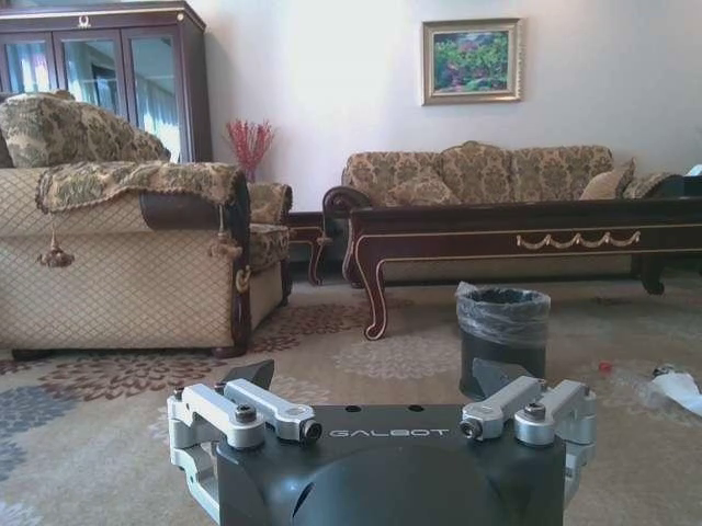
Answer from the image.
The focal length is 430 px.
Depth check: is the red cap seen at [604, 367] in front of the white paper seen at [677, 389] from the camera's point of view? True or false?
false
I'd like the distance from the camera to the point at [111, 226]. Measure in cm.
134 centimeters or so.
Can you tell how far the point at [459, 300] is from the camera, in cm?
Somewhere near 114 centimeters.
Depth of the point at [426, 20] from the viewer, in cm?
Around 346 centimeters.
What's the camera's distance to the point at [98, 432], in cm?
I'd estimate 101 centimeters.
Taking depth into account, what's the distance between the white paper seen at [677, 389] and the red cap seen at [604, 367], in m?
Looks like 0.21 meters.
